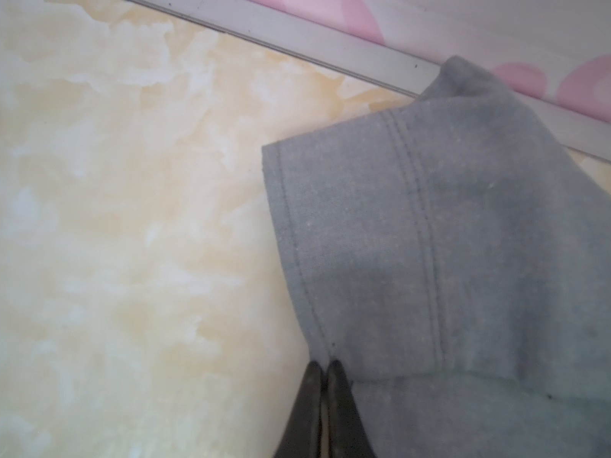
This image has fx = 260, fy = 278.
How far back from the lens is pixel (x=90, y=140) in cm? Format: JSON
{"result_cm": 11.8}

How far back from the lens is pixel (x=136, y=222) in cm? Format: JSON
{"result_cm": 11.1}

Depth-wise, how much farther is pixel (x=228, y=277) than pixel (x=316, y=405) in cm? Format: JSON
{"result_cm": 3.5}

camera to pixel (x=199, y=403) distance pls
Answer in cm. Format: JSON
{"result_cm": 9.9}

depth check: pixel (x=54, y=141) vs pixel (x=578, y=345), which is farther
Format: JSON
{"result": "pixel (x=54, y=141)"}

